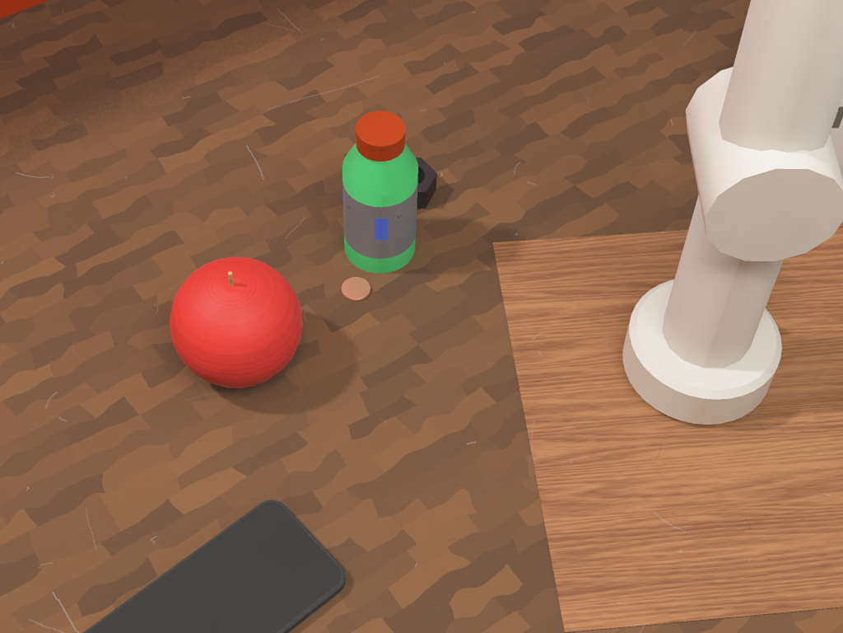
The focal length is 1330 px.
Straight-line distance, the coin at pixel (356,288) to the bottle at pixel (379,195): 8 centimeters.
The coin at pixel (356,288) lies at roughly 86 centimeters from the camera.
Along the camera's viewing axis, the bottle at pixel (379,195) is 81 centimeters out.
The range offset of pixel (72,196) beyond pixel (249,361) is 14 centimeters.
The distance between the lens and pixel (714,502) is 77 centimeters.
